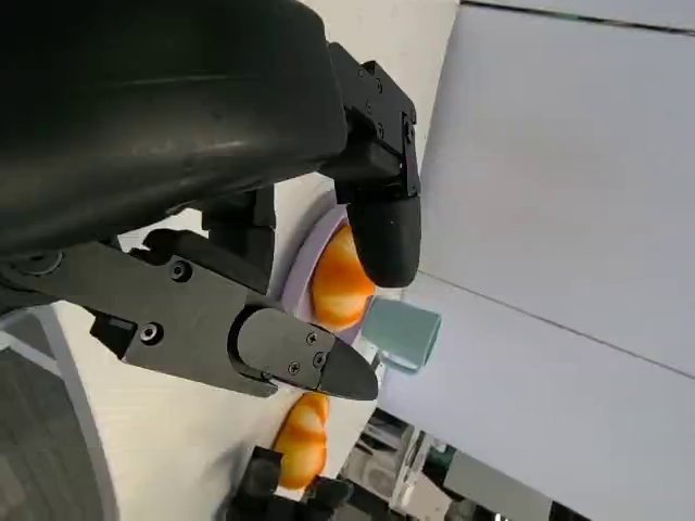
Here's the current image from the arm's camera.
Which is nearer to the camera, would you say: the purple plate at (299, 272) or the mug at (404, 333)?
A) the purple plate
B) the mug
A) the purple plate
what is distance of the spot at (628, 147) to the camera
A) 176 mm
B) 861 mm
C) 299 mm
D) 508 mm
D) 508 mm
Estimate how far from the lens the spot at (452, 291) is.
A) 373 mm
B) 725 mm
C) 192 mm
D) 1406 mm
B) 725 mm
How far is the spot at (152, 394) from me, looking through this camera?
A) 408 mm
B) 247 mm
B) 247 mm
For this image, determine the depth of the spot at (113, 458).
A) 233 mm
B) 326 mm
A) 233 mm
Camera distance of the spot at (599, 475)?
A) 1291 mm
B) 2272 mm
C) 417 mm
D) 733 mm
D) 733 mm
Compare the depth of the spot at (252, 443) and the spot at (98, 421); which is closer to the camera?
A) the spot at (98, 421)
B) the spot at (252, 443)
A) the spot at (98, 421)
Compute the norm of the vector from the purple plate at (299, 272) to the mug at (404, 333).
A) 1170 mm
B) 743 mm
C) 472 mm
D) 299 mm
D) 299 mm
